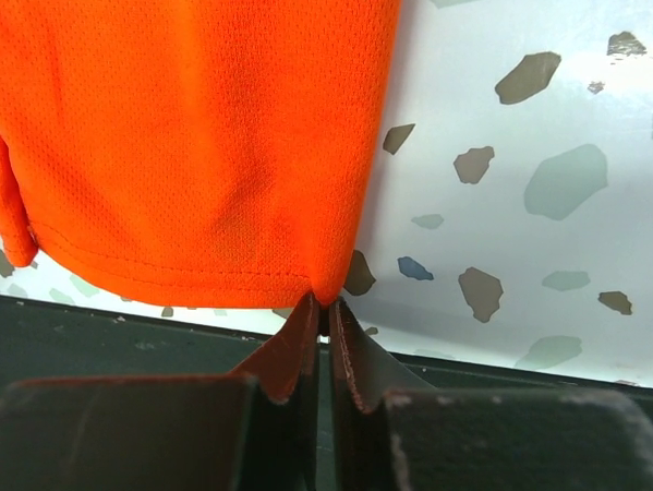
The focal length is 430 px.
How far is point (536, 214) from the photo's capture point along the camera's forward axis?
0.111 metres

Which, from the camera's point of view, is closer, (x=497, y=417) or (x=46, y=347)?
(x=497, y=417)

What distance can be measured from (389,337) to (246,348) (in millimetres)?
62

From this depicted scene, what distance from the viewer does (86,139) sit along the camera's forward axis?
0.414 feet

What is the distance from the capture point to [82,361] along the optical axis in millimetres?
228

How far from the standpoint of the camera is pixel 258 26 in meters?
0.101

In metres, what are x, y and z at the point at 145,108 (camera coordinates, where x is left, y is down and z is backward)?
(0.050, -0.037, -0.118)

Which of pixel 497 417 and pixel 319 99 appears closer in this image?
pixel 497 417

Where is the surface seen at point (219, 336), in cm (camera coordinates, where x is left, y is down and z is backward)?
(4.5, 3.8, -17.9)

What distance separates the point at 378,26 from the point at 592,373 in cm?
12.0

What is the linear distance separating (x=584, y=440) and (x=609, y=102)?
8.8cm

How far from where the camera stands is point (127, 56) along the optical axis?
11.2 centimetres

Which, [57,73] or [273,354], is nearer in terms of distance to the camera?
[273,354]

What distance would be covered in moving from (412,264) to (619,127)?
0.206ft

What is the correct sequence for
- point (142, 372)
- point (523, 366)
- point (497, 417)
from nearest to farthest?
point (497, 417) → point (523, 366) → point (142, 372)

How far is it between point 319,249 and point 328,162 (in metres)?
0.027

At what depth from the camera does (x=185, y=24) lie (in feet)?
0.341

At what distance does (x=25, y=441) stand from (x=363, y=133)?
9.2 cm

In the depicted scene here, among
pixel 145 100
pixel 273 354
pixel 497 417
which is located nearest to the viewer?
pixel 497 417

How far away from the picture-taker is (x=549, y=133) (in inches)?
3.92

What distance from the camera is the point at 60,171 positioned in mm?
131

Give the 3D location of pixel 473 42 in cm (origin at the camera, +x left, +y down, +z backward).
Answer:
(-3.2, -4.5, -9.5)

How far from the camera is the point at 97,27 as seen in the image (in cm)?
11.0
